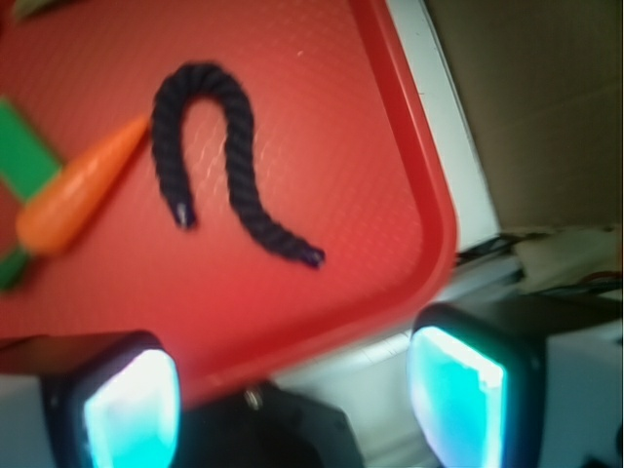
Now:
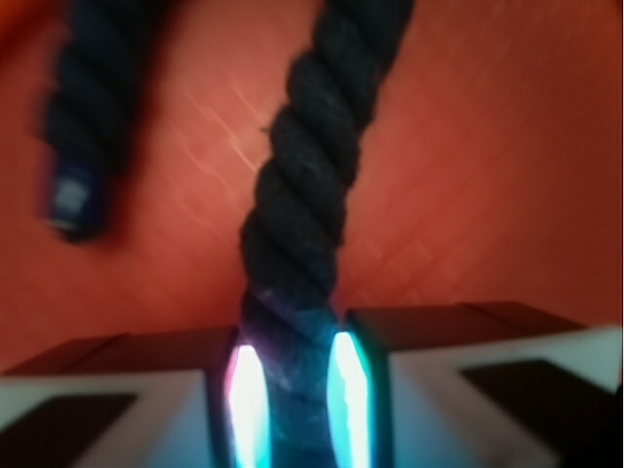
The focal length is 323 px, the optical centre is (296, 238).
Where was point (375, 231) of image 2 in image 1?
[277, 188]
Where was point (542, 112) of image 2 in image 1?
[324, 114]
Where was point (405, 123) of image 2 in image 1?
[271, 145]
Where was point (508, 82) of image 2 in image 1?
[305, 109]
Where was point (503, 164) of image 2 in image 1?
[315, 143]
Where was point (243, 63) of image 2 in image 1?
[204, 149]
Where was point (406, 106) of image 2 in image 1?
[269, 138]
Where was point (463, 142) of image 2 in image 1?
[296, 142]
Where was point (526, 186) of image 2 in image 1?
[328, 147]
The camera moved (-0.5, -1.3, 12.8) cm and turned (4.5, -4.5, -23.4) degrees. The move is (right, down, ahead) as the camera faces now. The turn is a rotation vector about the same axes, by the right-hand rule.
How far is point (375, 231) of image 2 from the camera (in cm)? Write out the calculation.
Match in image 1: (277, 188)
Lens distortion: small
Corrected for the turn = (277, 188) rotated by (-4.5, 4.5, 23.4) degrees = (318, 215)
Parallax in x = 318 − 375 = -57 px
Pixels from centre = 318 − 296 = 22 px
Depth = (focal length × move right − pixels from centre × move ahead) ÷ parallax = (323 × (-0.5) − 22 × 12.8) ÷ (-57) = (-161.5 − 281.6) ÷ (-57) = -443.1 ÷ (-57) = 7.8 cm
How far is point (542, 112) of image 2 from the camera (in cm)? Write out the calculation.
Match in image 1: (324, 114)
Lens distortion: too large to triangulate
Depth by eye ≈ 8.2 cm
